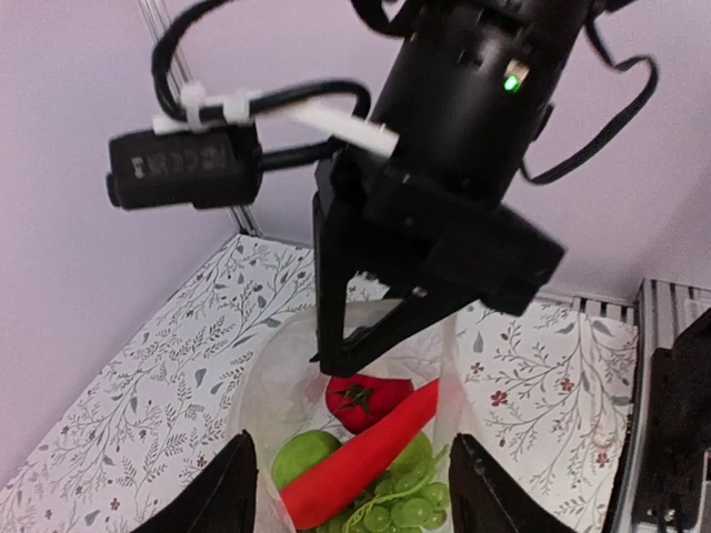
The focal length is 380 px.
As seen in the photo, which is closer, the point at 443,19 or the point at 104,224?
the point at 443,19

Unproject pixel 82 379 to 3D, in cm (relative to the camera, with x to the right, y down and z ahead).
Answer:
(-45.8, 19.9, 51.1)

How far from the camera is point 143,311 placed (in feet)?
2.00

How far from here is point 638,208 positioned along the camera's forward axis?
36.1 cm

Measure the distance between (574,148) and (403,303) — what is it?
34.4 cm

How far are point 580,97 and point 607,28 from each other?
0.270 feet

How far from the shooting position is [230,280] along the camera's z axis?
2.067 ft

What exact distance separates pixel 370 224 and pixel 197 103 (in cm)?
6.6

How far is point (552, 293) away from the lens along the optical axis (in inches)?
18.35

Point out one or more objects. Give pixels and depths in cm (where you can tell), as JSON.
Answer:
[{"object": "green round fruit", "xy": [302, 453]}, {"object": "long red chili", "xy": [356, 460], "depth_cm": 24.5}, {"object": "zip-top bag", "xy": [279, 372]}, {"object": "red tomato", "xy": [361, 401]}]

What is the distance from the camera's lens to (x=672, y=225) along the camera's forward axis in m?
0.35

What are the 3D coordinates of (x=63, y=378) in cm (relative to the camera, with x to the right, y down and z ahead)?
(-47.7, 19.2, 48.1)

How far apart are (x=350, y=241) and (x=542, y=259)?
60 mm

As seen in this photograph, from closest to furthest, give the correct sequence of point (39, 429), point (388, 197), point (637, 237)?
point (388, 197), point (637, 237), point (39, 429)

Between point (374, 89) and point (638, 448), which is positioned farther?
point (374, 89)

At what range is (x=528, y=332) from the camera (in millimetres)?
411

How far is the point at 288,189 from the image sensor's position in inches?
25.97

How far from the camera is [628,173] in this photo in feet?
1.13
